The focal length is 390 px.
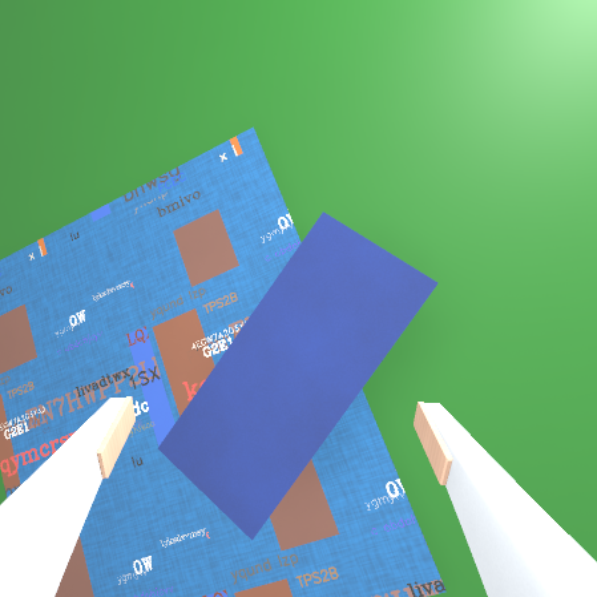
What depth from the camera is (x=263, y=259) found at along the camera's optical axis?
0.822ft

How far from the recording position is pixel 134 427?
256 millimetres

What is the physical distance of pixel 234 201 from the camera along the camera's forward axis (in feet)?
0.847

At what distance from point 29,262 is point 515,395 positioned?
34.1 centimetres

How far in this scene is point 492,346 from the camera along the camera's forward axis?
0.225 m

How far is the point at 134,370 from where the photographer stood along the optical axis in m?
0.260

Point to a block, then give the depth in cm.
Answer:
(294,370), 16.3 cm

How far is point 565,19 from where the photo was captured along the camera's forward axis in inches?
9.21

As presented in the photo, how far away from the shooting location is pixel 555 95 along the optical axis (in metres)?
0.231

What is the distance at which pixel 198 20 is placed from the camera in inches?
11.05

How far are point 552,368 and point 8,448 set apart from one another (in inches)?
14.13

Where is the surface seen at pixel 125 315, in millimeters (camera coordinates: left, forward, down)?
(123, 265, 12)

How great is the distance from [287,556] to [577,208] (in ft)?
0.838

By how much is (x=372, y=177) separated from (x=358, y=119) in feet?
0.135

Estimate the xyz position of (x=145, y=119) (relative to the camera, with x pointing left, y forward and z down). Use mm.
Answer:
(116, 281, -136)
